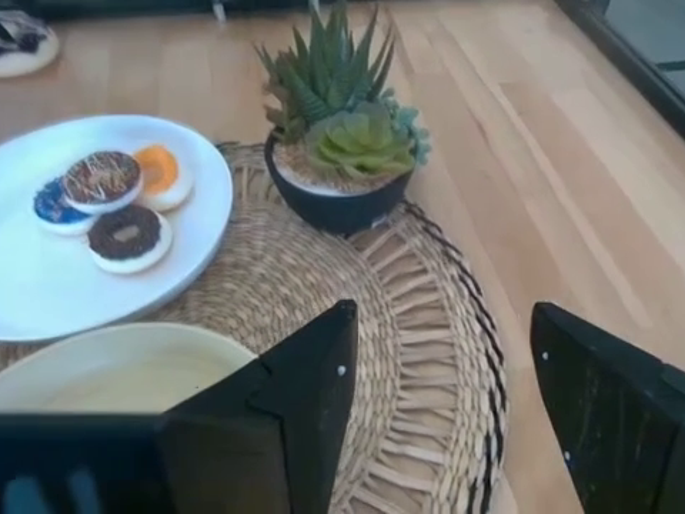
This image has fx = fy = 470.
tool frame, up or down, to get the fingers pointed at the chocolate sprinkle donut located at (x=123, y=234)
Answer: Down.
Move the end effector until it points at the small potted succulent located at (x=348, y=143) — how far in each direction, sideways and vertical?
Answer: Left by 5 cm, up by 2 cm.
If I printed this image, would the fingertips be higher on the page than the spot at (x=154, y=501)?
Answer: Yes.
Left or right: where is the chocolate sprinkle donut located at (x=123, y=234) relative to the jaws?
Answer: Left.
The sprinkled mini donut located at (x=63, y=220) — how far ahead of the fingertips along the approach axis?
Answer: 20 cm.
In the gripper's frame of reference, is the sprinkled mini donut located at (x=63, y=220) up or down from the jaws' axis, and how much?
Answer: Down by 3 cm.
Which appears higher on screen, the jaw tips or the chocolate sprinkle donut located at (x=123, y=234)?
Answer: The chocolate sprinkle donut located at (x=123, y=234).
